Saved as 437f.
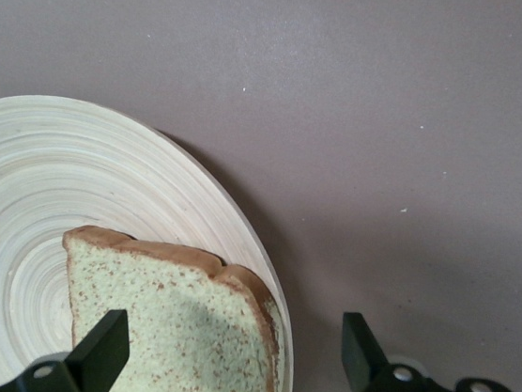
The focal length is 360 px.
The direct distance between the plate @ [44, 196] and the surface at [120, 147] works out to 3 inches.
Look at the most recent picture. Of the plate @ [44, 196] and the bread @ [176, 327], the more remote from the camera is the plate.
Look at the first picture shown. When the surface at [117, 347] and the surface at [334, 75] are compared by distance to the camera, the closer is the surface at [117, 347].
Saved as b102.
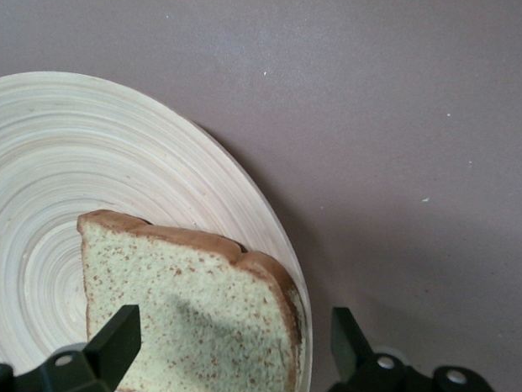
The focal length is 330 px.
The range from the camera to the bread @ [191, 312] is 7 inches.
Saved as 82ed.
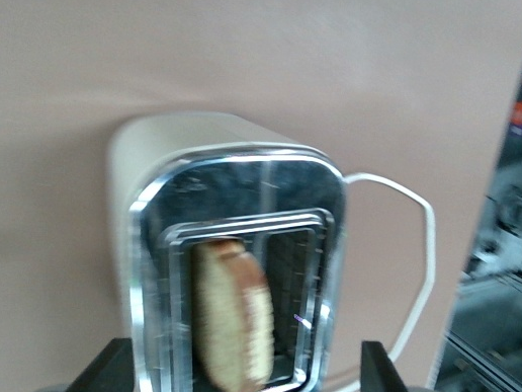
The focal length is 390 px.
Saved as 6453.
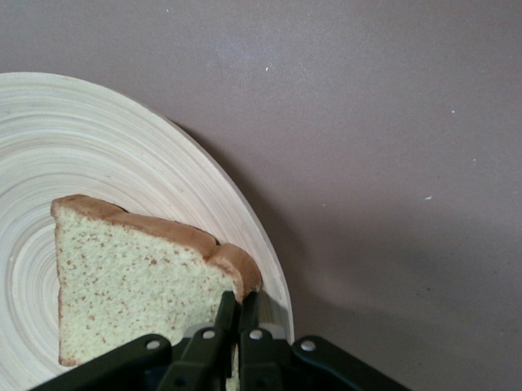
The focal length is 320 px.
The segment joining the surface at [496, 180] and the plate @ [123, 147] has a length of 8 inches.
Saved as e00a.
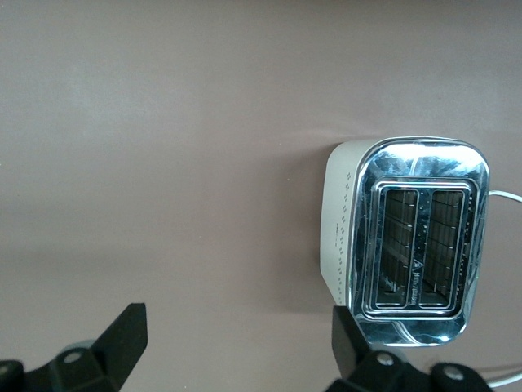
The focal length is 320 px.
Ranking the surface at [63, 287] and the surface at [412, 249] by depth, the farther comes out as the surface at [63, 287].
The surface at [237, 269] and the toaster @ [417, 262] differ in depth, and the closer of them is the toaster @ [417, 262].
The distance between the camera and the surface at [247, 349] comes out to 22 inches.
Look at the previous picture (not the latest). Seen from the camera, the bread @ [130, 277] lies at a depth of 7 inches.
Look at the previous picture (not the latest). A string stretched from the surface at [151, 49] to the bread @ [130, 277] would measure 5 inches.
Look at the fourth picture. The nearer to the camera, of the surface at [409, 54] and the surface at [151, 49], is the surface at [409, 54].
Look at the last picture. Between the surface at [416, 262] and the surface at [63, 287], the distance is 22 inches.
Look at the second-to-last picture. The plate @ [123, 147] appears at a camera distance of 7 inches.
